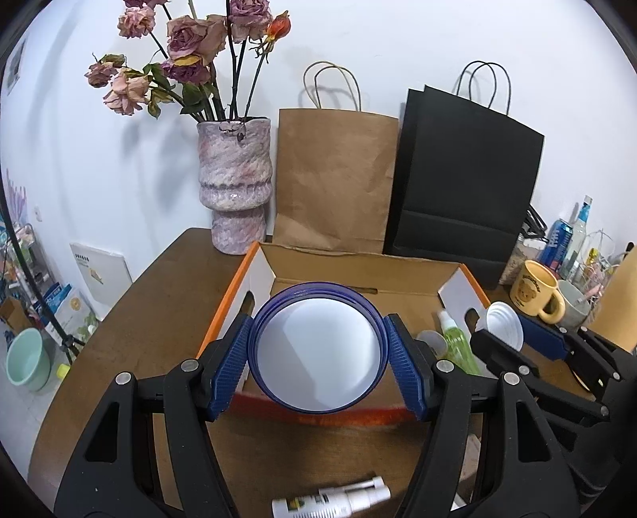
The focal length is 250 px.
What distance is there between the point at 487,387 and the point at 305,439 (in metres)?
0.19

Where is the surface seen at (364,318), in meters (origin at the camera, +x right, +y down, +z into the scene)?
(0.025, 0.034, 0.123)

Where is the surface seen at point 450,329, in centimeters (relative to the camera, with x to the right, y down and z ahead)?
(17.9, 10.3, 28.3)

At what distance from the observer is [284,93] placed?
37.6 centimetres

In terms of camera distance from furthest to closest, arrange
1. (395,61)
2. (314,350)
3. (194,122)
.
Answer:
(194,122), (395,61), (314,350)

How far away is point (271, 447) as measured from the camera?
0.569 feet

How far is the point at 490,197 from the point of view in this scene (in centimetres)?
32.4

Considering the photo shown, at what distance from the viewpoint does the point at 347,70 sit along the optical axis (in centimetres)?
32.0

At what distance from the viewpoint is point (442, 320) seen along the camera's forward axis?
30.8 cm

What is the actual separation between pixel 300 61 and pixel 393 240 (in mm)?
360

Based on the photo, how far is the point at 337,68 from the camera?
31.5 centimetres

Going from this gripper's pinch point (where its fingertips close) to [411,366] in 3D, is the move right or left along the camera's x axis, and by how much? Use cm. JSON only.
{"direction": "right", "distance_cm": 3.5}

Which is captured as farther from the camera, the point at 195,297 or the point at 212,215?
the point at 212,215

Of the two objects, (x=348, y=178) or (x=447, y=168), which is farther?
(x=348, y=178)

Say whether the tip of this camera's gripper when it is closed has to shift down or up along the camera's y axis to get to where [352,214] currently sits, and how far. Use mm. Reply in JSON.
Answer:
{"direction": "up", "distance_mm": 98}

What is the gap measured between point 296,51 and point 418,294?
1.571 ft

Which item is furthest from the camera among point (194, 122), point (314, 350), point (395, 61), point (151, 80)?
point (194, 122)

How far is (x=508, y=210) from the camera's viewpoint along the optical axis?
32.7 centimetres

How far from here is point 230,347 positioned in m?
0.09

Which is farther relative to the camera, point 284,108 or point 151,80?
point 284,108

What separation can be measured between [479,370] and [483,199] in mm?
264

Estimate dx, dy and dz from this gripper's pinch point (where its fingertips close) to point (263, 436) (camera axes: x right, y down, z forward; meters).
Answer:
(-0.050, 0.140, 0.052)

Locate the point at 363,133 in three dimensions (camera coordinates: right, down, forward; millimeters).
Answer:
(74, -189, 353)

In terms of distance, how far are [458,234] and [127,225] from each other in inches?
32.30

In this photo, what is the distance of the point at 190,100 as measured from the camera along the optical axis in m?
0.29

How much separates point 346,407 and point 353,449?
0.14 meters

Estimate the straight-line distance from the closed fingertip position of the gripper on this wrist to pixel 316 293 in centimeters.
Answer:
1.3
